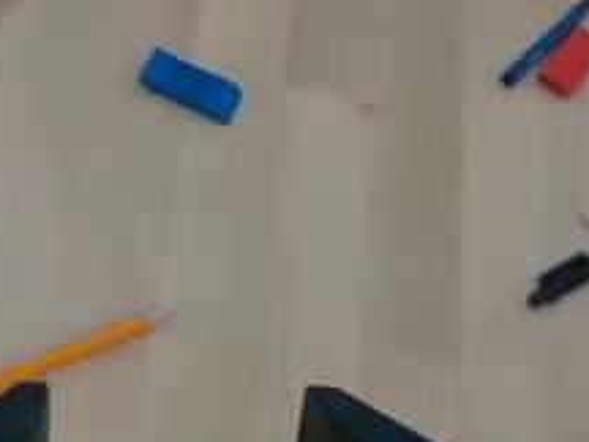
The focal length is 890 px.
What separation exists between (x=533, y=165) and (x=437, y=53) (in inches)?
3.03

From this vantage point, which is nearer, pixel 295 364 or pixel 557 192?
pixel 295 364

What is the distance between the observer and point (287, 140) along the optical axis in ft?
1.47

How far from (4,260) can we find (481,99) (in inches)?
10.42

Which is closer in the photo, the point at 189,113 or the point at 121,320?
the point at 121,320

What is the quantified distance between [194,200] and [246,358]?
80mm

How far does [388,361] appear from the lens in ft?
1.36

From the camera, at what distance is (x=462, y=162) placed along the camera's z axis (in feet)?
1.56

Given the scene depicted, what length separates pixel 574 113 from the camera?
0.51 meters

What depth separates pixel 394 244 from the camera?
44.2 centimetres

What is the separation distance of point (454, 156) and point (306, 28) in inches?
3.97

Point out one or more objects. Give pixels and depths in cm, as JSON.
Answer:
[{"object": "tabletop", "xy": [309, 186], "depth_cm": 44.2}]

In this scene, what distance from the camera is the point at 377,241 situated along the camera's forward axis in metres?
0.44

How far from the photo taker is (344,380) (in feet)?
1.32

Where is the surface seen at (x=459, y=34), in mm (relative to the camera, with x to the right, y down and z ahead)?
(84, -100, 513)

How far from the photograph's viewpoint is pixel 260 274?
413mm

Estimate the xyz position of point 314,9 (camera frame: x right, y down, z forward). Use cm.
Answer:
(0.8, -11.2, 49.1)
